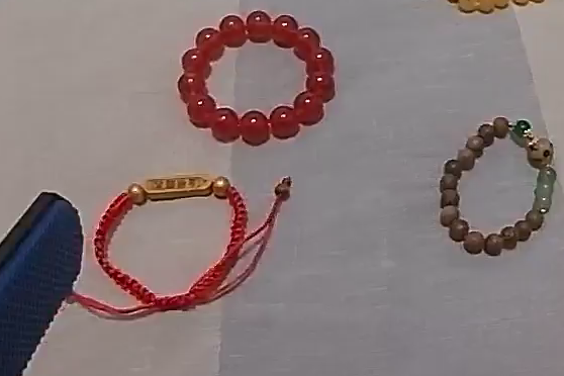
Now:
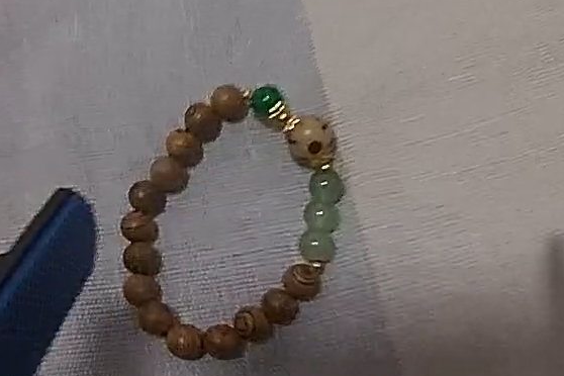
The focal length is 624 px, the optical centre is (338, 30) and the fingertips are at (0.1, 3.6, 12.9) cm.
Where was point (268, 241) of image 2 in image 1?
[515, 199]
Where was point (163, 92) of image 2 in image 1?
[458, 118]
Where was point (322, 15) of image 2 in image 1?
[544, 92]
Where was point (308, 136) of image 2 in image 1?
[543, 148]
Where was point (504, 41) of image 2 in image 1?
out of view
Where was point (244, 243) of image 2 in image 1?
[502, 199]
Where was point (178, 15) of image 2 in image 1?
[465, 80]
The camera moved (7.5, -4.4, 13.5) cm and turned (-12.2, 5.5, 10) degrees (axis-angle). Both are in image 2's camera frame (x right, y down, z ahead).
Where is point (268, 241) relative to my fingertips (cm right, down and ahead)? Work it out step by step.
Match in image 1: (515, 199)
Lens distortion: large, but it has little effect on this depth
Without the rotation = (515, 199) rotated by (12.2, -5.5, -10) degrees = (462, 34)
Shift in y = 34 − 241 = -207 px
Pixels from centre = 34 − 30 = 4 px
Depth = (focal length × move down − pixels from centre × move ahead) / shift = (624 × (-4.4) − 4 × 13.5) / (-207) = (-2745.6 − 54) / (-207) = -2799.6 / (-207) = 13.5 cm
Right of the camera ≈ -1.6 cm
Down from the camera ≈ 4.8 cm
From the fingertips = (right, down, depth) − fingertips = (-1.6, 4.8, 13.5) − (0.1, 3.6, 12.9) = (-1.7, 1.2, 0.6) cm
Between the fingers? maybe
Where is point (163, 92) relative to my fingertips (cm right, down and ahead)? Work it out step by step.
Match in image 1: (458, 118)
Lens distortion: small
Without the rotation = (458, 118) rotated by (12.2, -5.5, -10) degrees = (398, -32)
Shift in x = 398 − 163 = 235 px
Pixels from centre = 398 − 338 = 60 px
Depth = (focal length × move right − pixels from centre × move ahead) / shift = (624 × 7.5 − 60 × 13.5) / 235 = (4680 − 810) / 235 = 3870 / 235 = 16.5 cm
Right of the camera ≈ -4.8 cm
Down from the camera ≈ 1.7 cm
From the fingertips = (right, down, depth) − fingertips = (-4.8, 1.7, 16.5) − (0.1, 3.6, 12.9) = (-4.9, -1.9, 3.6) cm
Between the fingers? no
